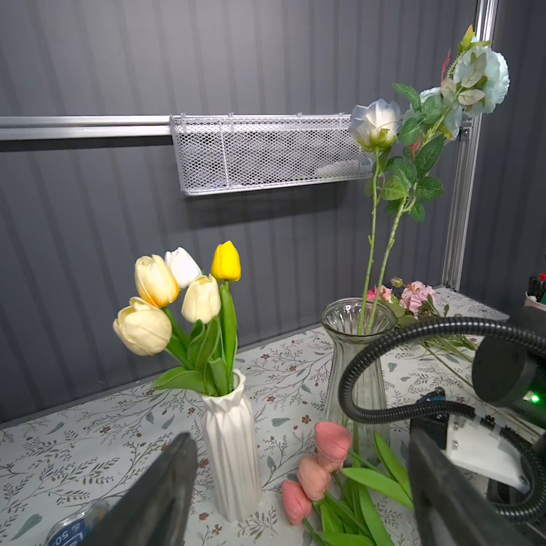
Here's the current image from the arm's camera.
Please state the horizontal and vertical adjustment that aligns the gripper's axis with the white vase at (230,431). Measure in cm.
Left by 7.6 cm and down by 21.3 cm

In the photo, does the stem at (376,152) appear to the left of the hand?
No

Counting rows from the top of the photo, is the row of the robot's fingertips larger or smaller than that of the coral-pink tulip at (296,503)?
Smaller

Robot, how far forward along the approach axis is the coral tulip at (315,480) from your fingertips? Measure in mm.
159 mm

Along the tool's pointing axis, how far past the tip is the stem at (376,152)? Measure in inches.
16.5 in

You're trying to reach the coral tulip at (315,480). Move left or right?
Right

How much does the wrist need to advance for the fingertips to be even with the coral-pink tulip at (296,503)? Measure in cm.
15.1 cm

